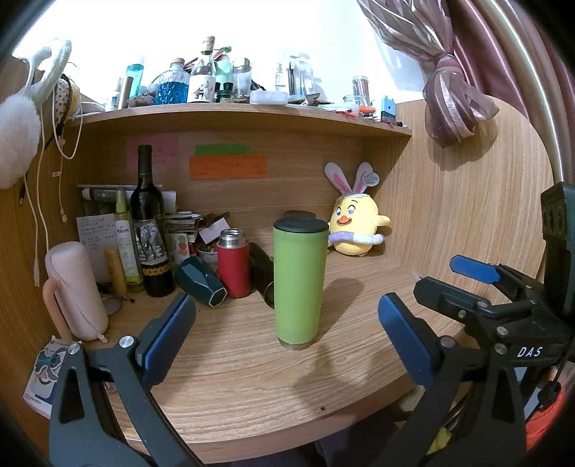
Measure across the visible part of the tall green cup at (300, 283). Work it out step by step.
Actual size ≈ 5.9 cm
Endpoints: (274, 283), (323, 283)
Size in the image = 323 − 274 = 49 px
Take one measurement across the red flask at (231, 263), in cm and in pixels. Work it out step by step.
Actual size ≈ 5.8 cm
Endpoints: (218, 264), (249, 262)
Size in the image = √((249 − 218)² + (264 − 262)²) = 31 px
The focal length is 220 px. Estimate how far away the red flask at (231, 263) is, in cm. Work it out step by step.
Distance = focal length × actual size ÷ size in the image = 220 × 5.8 ÷ 31 = 41.2 cm
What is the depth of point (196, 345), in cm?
27.7
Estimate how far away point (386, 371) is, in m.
0.234
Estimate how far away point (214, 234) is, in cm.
50.7
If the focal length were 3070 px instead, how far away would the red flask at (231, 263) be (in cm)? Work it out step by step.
Distance = focal length × actual size ÷ size in the image = 3070 × 5.8 ÷ 31 = 574.4 cm
